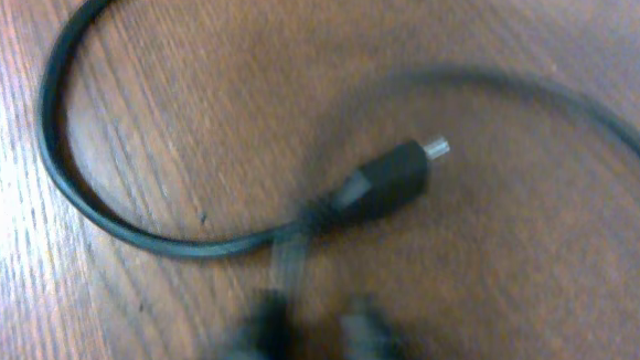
Tell me the distance from the viewpoint to the surface at (x=609, y=48). Answer in a sentence.
=> From the look of it, the surface at (x=609, y=48) is 0.17 m from the camera.
Along the viewing direction, how far away is the surface at (x=536, y=323)? Answer in a sentence.
=> From the viewpoint of this photo, the surface at (x=536, y=323) is 0.11 m away.
Depth comparison between the surface at (x=219, y=355) and the surface at (x=560, y=182): which is farther? Answer in a sentence.
=> Given the surface at (x=219, y=355) and the surface at (x=560, y=182), the farther one from the lens is the surface at (x=560, y=182).
